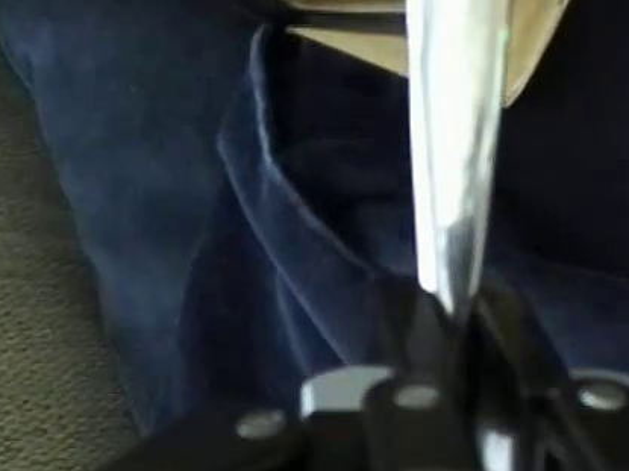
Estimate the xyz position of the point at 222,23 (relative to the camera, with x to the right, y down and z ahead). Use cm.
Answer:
(-2.8, -6.2, 32.6)

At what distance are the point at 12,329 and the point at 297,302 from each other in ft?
0.363

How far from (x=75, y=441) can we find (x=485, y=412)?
0.208 m

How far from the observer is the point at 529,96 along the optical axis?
0.971 ft

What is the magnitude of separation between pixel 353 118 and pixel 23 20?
5.85 inches

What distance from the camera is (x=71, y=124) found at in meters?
0.364

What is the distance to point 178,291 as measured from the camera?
0.328m

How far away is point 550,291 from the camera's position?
0.861ft

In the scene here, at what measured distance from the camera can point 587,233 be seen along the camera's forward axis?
286mm

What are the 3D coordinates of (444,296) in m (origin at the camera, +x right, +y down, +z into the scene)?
(0.019, 0.009, 0.164)

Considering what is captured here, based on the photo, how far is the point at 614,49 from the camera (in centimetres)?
29.4

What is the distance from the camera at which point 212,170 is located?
32.3 centimetres

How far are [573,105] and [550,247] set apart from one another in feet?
0.124

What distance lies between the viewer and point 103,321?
36.2cm

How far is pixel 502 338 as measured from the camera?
15.0 centimetres

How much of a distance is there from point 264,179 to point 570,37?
3.52 inches

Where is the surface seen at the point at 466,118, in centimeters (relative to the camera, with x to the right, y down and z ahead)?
(2.1, -1.7, 15.9)
